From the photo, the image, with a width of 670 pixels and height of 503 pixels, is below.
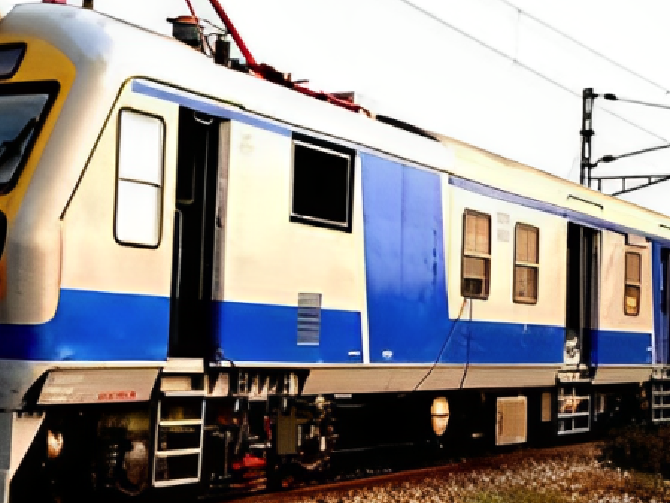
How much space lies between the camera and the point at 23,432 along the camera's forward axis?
22.8 ft

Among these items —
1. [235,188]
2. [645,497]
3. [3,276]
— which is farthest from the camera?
[645,497]

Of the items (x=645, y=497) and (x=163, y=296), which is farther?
(x=645, y=497)

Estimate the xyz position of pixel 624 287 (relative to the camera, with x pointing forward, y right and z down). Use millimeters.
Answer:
(15770, 3712, 458)

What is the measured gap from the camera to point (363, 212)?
33.0ft

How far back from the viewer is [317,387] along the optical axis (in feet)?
31.6

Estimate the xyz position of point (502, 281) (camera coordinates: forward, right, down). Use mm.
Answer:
(12620, 1722, 307)

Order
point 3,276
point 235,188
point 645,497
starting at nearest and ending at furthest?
point 3,276
point 235,188
point 645,497

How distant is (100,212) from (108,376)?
1.01 metres

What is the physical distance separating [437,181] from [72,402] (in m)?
5.14

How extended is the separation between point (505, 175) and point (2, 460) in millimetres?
7359

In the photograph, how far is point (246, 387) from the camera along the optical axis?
8.77 m

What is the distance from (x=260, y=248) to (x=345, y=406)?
7.58ft

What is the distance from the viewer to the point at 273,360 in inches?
350

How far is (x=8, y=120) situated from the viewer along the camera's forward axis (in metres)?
7.45

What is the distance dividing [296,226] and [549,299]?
17.7 feet

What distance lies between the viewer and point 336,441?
1047 cm

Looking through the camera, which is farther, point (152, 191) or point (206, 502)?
point (206, 502)

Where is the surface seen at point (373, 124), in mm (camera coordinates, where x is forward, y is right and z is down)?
(10327, 328, -1081)

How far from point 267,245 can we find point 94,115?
2.00 metres

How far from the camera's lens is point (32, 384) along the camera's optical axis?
6883 millimetres

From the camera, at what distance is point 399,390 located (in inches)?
427

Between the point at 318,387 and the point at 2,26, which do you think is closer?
the point at 2,26
